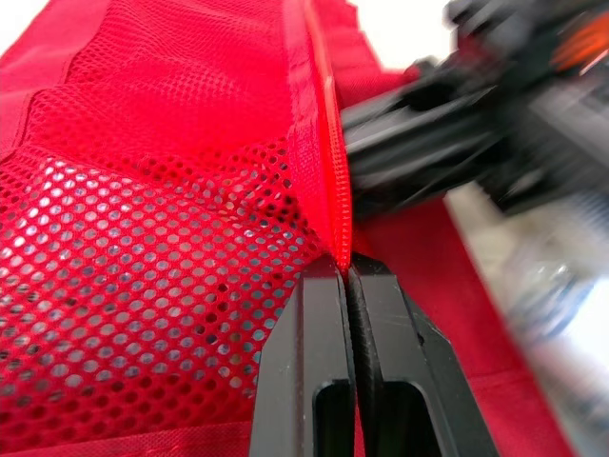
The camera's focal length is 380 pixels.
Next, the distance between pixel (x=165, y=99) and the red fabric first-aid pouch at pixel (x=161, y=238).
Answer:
6.4 centimetres
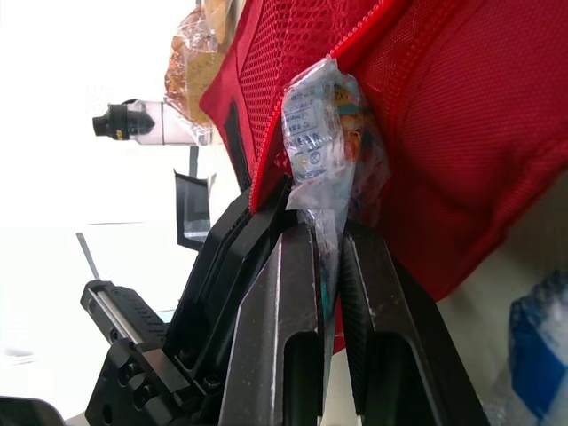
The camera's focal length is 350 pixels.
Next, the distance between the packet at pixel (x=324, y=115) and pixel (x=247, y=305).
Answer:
4.6 centimetres
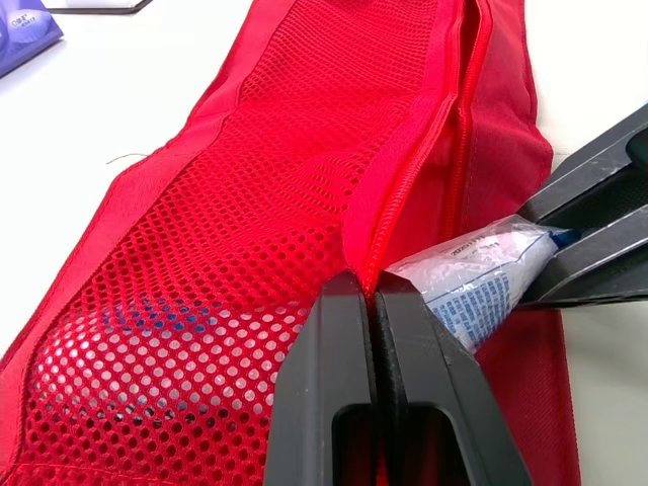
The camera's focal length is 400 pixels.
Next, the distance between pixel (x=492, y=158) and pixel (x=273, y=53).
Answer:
13.0 centimetres
